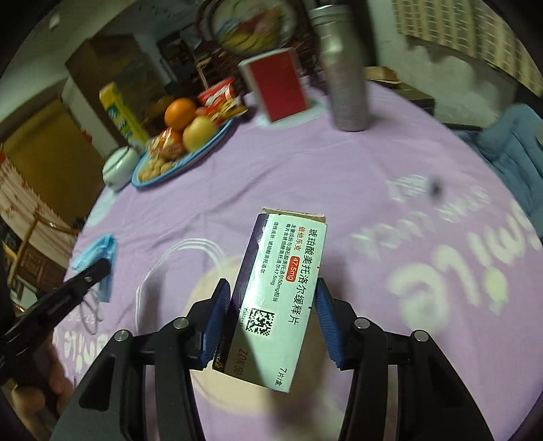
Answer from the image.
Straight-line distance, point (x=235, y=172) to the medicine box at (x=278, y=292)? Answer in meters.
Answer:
0.26 meters
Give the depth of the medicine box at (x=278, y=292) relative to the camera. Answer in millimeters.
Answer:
104 millimeters
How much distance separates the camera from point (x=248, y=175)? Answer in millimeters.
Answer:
304 millimeters
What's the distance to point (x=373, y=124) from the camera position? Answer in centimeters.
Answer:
29 centimeters
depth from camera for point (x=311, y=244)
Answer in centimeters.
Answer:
11 centimeters
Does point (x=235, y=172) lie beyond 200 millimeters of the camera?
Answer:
yes
